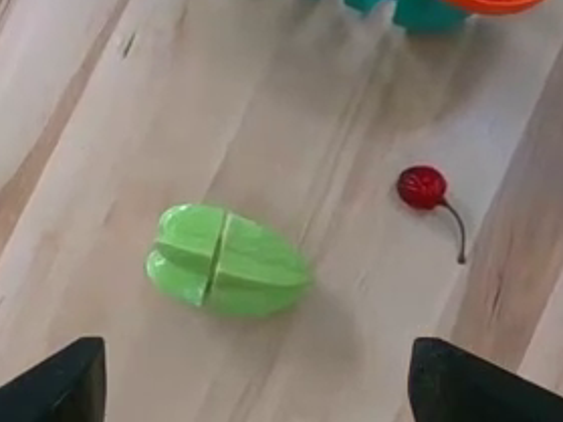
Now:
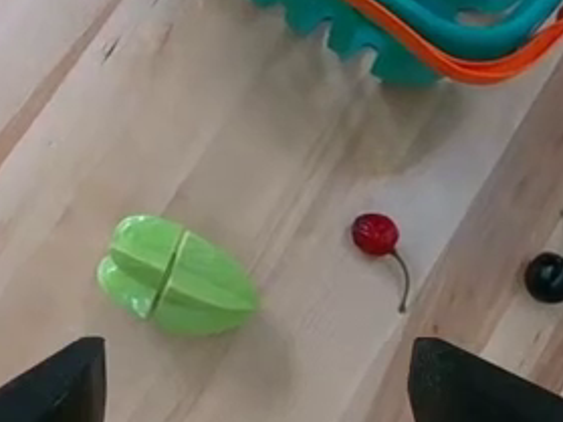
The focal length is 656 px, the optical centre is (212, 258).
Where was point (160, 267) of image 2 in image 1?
[207, 253]
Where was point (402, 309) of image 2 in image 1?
[462, 260]
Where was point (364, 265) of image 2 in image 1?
[415, 221]
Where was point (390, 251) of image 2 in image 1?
[440, 202]
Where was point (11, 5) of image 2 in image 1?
[25, 18]
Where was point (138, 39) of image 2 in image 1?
[154, 30]
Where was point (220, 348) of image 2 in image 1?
[281, 325]
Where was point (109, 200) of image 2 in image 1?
[150, 195]
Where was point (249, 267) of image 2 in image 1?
[298, 240]
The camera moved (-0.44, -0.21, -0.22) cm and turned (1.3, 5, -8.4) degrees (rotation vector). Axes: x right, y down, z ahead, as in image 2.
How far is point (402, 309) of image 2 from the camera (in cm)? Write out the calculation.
In image 1: (462, 260)
Lens distortion: small
Corrected for the turn = (462, 260) rotated by (-1.3, -5, 8.4) degrees = (395, 306)
Parallax in x = 395 - 402 = -7 px, too small to triangulate
Depth by eye ≈ 34.2 cm
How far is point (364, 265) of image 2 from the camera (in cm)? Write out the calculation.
In image 1: (415, 221)
Lens distortion: small
Corrected for the turn = (415, 221) rotated by (-1.3, -5, 8.4) degrees = (356, 262)
Parallax in x = 356 - 364 = -8 px, too small to triangulate
Depth by eye ≈ 34.6 cm
